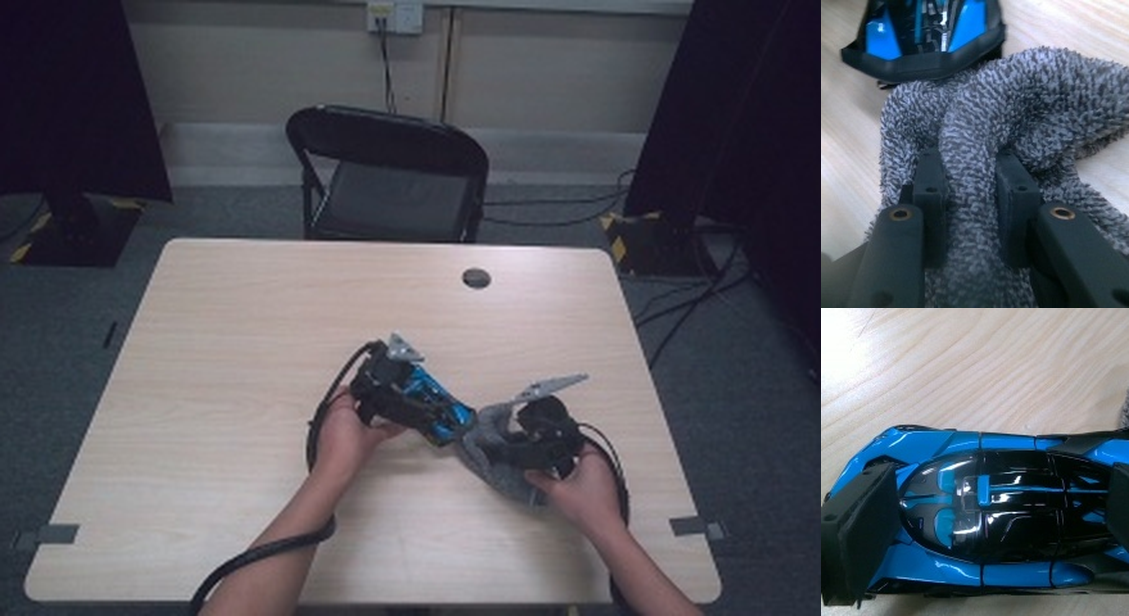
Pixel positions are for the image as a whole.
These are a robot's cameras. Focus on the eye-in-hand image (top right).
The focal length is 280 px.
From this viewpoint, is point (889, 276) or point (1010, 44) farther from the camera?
point (1010, 44)

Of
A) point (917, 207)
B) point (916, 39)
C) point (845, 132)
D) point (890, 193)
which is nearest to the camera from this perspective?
point (917, 207)

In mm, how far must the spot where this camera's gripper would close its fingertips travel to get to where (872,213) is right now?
46

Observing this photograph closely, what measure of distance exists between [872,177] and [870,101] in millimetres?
41

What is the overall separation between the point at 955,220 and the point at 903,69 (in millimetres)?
61

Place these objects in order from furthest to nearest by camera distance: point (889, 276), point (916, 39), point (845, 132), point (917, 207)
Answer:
point (845, 132)
point (916, 39)
point (917, 207)
point (889, 276)

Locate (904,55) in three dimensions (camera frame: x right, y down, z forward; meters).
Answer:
(-0.030, -0.041, 0.115)

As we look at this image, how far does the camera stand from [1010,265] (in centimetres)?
7.5

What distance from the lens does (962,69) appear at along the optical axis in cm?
9.8

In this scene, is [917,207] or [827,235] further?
[827,235]

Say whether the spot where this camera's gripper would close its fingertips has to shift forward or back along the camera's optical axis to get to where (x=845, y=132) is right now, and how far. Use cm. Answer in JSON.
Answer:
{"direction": "forward", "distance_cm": 2.4}

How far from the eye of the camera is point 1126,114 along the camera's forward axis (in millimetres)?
84

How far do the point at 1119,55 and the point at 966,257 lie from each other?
0.12 metres

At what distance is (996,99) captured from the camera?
0.288 ft

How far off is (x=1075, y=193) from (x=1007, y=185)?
32 millimetres

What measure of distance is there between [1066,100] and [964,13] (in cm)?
6.1

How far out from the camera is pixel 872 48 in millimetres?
114

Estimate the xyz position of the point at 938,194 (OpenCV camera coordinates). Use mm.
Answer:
(-9, 10, 68)

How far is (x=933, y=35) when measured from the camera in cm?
11.5

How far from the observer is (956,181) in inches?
3.15

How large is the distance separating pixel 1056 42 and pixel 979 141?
84mm

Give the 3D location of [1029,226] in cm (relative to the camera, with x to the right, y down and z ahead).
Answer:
(1.3, 1.8, 7.2)

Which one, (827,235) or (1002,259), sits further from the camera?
(827,235)

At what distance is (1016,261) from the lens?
75mm

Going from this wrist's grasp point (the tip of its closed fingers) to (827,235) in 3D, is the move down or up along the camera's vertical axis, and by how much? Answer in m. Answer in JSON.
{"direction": "down", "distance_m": 0.031}

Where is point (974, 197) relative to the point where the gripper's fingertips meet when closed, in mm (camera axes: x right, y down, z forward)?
(5, 6, -34)

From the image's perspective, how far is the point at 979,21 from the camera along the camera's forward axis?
113 mm
